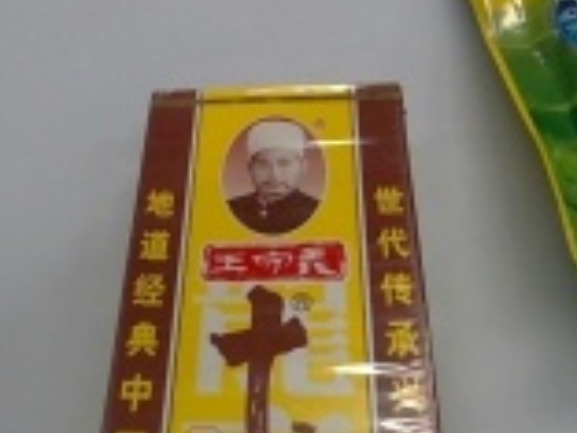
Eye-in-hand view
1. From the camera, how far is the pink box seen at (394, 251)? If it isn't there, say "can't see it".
can't see it
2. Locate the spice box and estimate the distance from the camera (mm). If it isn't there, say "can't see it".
(275, 368), 144 mm
